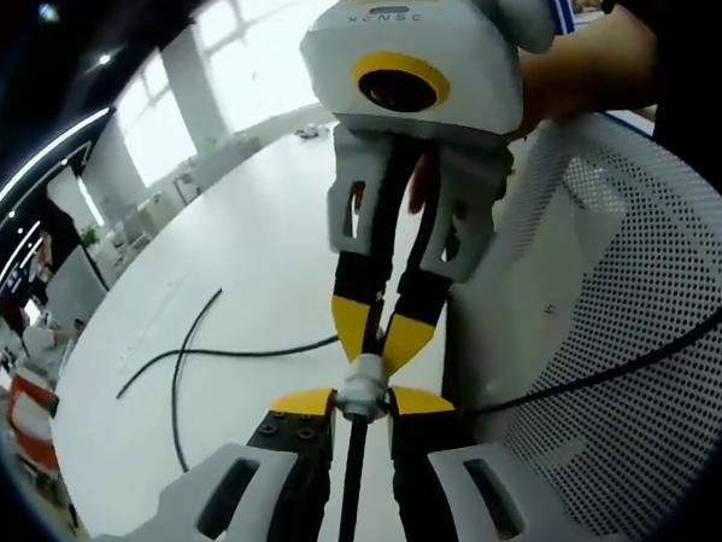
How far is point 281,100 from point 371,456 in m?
2.717

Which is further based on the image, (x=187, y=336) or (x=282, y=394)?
(x=187, y=336)

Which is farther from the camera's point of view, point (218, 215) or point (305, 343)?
point (218, 215)

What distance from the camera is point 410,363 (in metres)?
0.245

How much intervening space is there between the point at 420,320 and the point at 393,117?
87 millimetres

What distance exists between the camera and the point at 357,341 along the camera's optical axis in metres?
0.129

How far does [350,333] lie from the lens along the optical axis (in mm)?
130

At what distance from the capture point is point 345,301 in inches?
5.01

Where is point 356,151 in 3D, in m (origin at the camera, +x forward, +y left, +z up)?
(0.114, 0.002, 0.058)

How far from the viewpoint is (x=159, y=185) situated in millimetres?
2436

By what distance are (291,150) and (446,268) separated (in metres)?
1.278

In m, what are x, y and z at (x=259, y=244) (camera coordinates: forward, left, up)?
(0.502, 0.211, 0.056)

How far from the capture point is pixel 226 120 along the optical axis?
2.017m

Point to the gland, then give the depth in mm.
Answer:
[359, 394], 99 mm

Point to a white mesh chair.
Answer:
(598, 285)

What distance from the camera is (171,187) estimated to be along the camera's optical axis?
241.0 cm

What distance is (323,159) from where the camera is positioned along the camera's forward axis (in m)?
0.852

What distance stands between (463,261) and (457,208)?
0.022 meters
